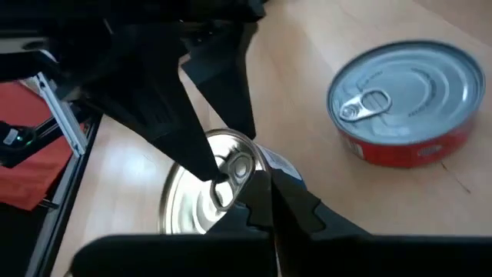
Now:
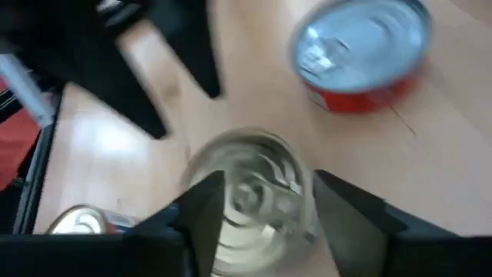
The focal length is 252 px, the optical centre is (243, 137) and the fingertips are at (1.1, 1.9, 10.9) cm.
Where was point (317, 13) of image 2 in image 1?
[354, 61]
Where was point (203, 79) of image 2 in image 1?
[230, 121]
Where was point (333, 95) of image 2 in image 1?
[372, 145]
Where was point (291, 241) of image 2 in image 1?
out of view
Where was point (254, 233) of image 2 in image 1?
out of view
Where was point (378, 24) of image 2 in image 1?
[422, 76]
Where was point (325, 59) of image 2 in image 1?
[363, 108]
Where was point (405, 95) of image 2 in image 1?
[456, 149]
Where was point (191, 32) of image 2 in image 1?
[222, 81]
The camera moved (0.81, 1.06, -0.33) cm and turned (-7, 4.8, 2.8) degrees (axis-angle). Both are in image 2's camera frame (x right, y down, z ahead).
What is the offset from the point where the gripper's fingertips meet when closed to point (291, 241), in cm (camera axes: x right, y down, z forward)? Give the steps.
Same point in image 1: out of view, so can't triangulate
Depth ≈ 12.1 cm
Right of the camera = (x - centre x) × depth / focal length = (291 - 243) × 12.1 / 252 = 2.3 cm
Down from the camera = (y - centre y) × depth / focal length = (241 - 137) × 12.1 / 252 = 5.0 cm
From the fingertips = (right, down, depth) - fingertips = (2.3, 5.0, 12.1) - (1.1, 1.9, 10.9) = (1.2, 3.1, 1.2) cm
Is that point where the fingertips would close? no
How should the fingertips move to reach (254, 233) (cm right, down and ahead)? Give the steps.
Same point in image 1: out of view, so can't triangulate
Depth ≈ 12.7 cm
Right of the camera = (x - centre x) × depth / focal length = (254 - 243) × 12.7 / 252 = 0.6 cm
Down from the camera = (y - centre y) × depth / focal length = (233 - 137) × 12.7 / 252 = 4.8 cm
From the fingertips = (right, down, depth) - fingertips = (0.6, 4.8, 12.7) - (1.1, 1.9, 10.9) = (-0.5, 2.9, 1.8) cm
Is that point where the fingertips would close? no
